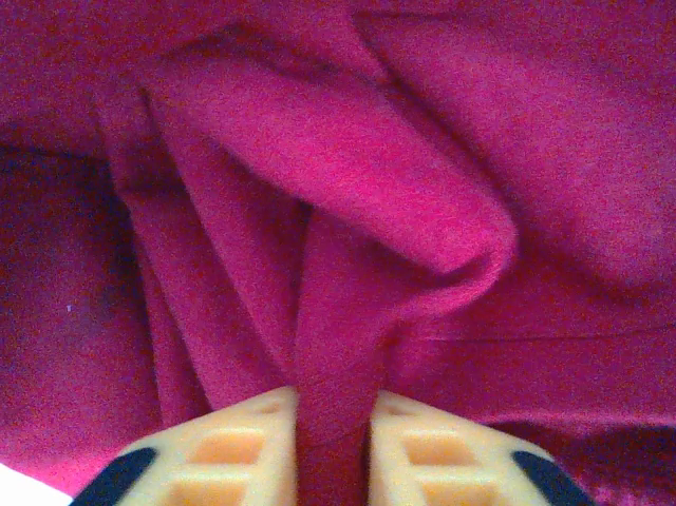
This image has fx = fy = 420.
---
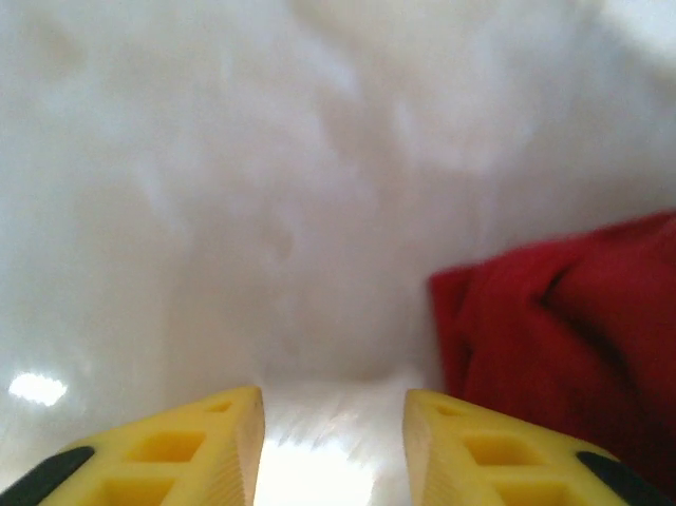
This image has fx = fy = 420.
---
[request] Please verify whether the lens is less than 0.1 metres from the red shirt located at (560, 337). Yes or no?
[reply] yes
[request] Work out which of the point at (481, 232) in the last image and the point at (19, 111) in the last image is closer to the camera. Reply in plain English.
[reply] Of the point at (481, 232) in the last image and the point at (19, 111) in the last image, the shallower in depth is the point at (19, 111) in the last image.
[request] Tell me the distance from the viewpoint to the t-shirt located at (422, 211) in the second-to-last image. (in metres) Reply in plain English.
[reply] In camera coordinates, the t-shirt located at (422, 211) in the second-to-last image has a depth of 0.083 metres.
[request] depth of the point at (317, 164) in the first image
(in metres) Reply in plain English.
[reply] The range from the camera to the point at (317, 164) in the first image is 0.083 metres.
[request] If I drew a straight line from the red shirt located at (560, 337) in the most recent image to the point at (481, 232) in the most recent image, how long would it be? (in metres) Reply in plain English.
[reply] Between the red shirt located at (560, 337) in the most recent image and the point at (481, 232) in the most recent image, the distance is 0.032 metres.
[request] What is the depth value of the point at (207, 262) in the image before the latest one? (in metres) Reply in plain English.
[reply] Seen from the camera, the point at (207, 262) in the image before the latest one lies at a depth of 0.106 metres.
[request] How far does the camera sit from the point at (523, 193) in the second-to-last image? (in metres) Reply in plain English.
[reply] The depth of the point at (523, 193) in the second-to-last image is 0.089 metres.
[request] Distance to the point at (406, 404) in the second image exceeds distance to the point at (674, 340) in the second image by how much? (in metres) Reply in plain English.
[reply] The distance from the camera to the point at (406, 404) in the second image minus the distance to the point at (674, 340) in the second image comes out to 0.020 metres.
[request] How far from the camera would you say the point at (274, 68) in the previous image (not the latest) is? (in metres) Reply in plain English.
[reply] Looking through the camera, the point at (274, 68) in the previous image (not the latest) is about 0.086 metres away.
